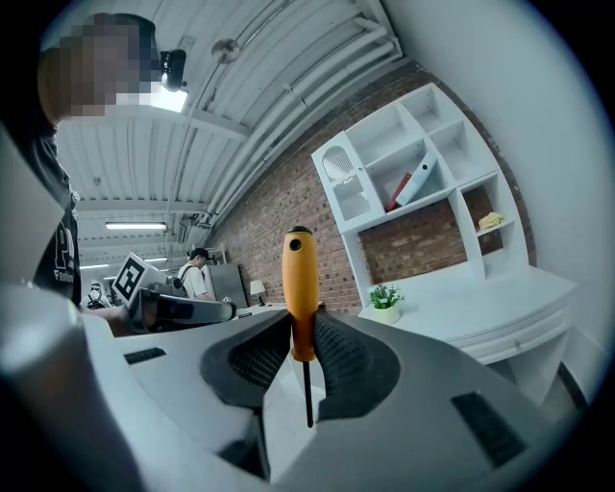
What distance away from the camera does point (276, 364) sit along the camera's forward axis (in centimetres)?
8.3

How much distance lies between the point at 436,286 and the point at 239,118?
7.782 feet

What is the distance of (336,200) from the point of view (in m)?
0.912

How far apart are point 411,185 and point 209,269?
2553mm

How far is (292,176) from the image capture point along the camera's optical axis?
5.167 feet

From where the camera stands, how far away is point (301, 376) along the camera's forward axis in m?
0.910

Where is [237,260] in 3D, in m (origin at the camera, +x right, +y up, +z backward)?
(-1.209, -0.362, -2.486)

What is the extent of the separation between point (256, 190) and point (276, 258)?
106.2 cm

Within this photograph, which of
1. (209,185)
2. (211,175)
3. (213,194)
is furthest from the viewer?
(213,194)

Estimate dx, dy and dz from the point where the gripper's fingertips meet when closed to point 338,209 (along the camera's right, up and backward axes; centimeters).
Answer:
(22.6, 25.2, -80.1)

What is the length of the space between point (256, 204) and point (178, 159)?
1305mm

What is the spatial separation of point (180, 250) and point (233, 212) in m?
3.053

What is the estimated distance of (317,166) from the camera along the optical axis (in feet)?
3.227

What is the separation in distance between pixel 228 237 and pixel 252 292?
141.6 centimetres

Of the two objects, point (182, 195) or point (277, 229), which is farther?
point (182, 195)

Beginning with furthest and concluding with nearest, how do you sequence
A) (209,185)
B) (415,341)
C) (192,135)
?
(209,185)
(192,135)
(415,341)

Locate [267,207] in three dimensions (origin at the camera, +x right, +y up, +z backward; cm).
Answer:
(-49.0, 45.0, -186.9)

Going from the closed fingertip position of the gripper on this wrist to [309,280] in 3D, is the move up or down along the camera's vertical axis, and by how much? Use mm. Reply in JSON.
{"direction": "up", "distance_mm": 25}

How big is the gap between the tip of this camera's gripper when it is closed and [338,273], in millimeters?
1236

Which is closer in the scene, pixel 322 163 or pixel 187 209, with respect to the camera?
pixel 322 163

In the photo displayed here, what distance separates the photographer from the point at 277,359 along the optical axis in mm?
85

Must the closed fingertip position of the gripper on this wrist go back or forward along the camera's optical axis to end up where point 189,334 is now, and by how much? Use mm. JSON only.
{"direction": "back", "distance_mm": 56}

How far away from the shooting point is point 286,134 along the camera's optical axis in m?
1.405

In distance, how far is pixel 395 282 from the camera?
935 mm

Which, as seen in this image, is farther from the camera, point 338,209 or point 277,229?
point 277,229

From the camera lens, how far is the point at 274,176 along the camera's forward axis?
69.66 inches

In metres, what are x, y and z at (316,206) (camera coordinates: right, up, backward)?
(0.118, 0.341, -1.394)
